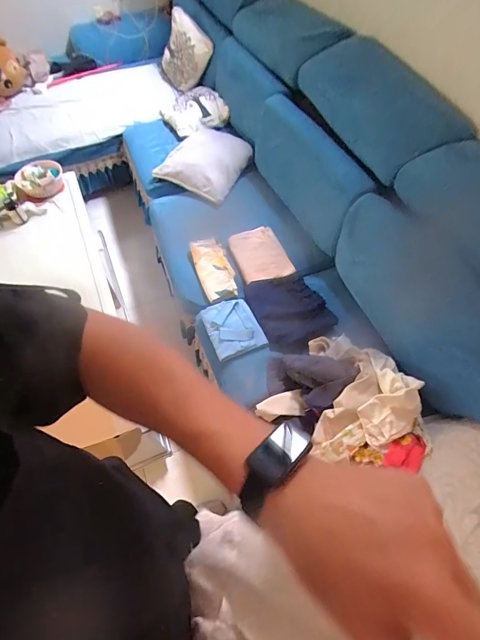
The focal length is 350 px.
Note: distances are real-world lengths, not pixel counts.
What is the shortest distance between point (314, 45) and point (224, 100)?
27.08 inches

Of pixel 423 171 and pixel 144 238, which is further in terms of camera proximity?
pixel 144 238

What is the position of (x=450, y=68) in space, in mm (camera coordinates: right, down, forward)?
(876, -1050, 1514)

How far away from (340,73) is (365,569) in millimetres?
1732

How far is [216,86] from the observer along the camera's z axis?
7.143ft

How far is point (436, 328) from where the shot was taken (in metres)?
1.231

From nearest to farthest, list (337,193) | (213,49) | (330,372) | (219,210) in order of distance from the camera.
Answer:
(330,372)
(337,193)
(219,210)
(213,49)

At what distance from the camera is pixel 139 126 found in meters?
2.111

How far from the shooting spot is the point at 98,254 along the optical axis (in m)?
1.816

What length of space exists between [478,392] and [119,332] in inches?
44.85

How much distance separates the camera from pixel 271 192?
170.1 cm

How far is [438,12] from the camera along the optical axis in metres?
1.498

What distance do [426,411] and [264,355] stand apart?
21.72 inches

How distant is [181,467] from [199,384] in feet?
4.066

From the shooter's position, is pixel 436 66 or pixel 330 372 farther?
pixel 436 66

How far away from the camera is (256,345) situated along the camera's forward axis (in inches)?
49.50

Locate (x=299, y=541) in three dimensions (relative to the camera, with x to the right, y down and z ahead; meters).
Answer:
(0.033, 0.124, 0.195)

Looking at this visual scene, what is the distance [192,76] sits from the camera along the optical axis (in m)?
2.440

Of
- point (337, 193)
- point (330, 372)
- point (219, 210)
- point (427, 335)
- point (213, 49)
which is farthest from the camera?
point (213, 49)

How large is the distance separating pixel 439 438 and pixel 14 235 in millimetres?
1878

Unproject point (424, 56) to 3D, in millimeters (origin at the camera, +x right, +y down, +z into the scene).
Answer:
(769, -1102, 1512)

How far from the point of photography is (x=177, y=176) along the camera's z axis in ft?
5.851
